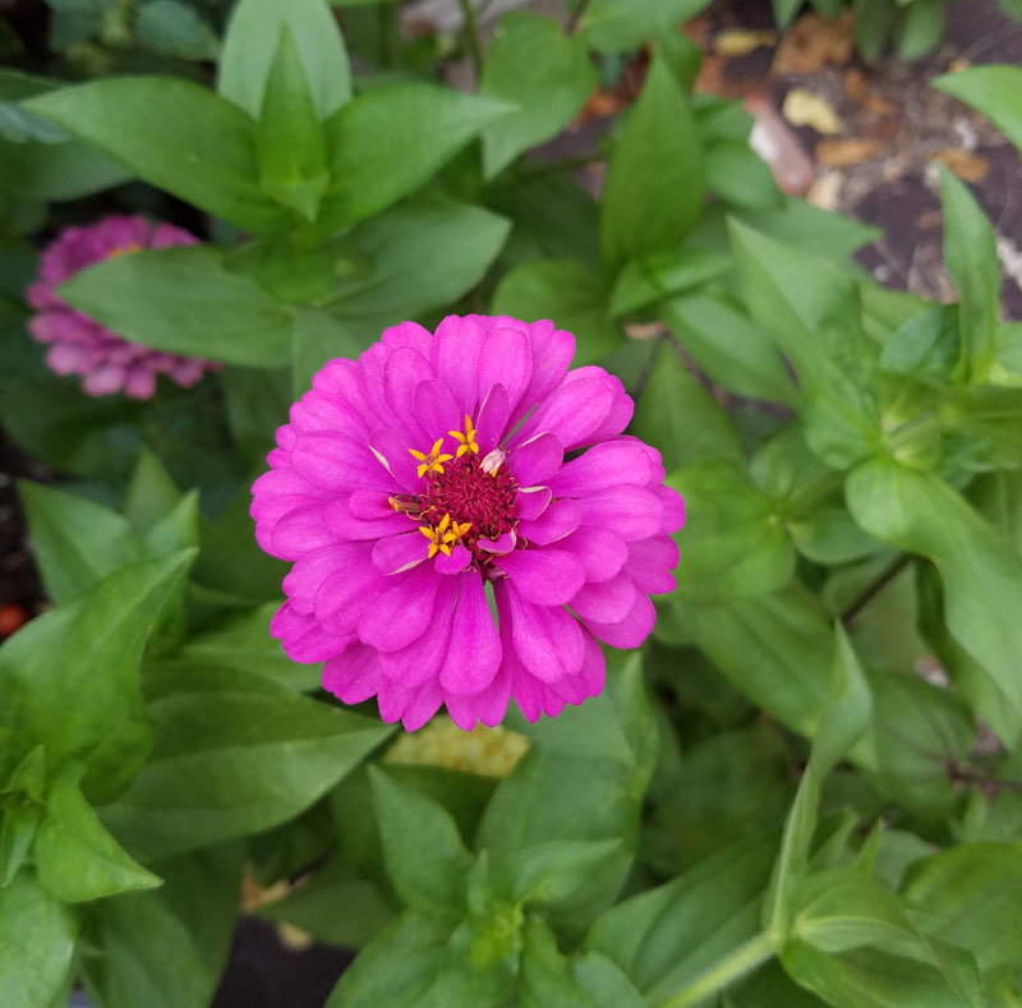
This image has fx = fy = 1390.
Q: How far is the spot at (945, 534) from me, looking through this camera? In centimeters, please. Answer in JSON.
A: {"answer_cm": 27.9}
Q: Depth estimate for the pointed green leaf located at (231, 759), please. In centimeters, please. Answer in JSON.
A: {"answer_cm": 29.0}
Q: If I'm looking through this camera, how far away is the green leaf located at (816, 769)? In centimeters, please. Answer in JSON.
A: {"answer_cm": 27.3}
